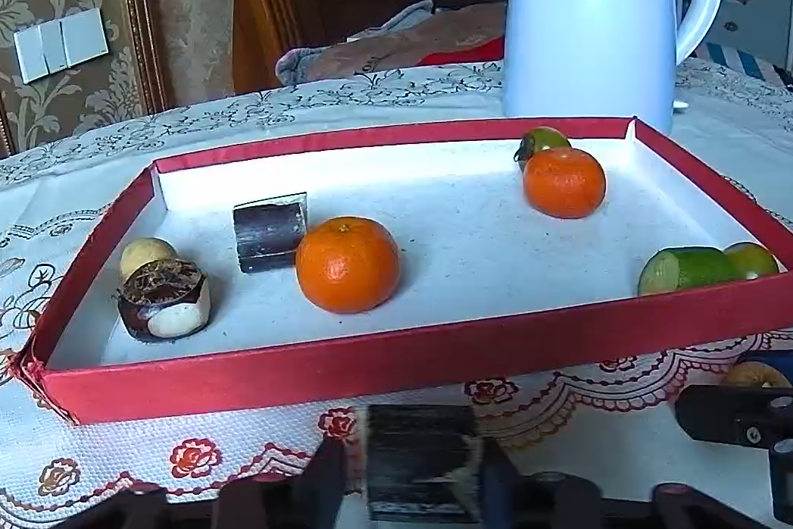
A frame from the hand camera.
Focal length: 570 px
estimated width of the orange located at (348, 264) (cm): 4
distant one of the red-rimmed tray, the white electric kettle: white electric kettle
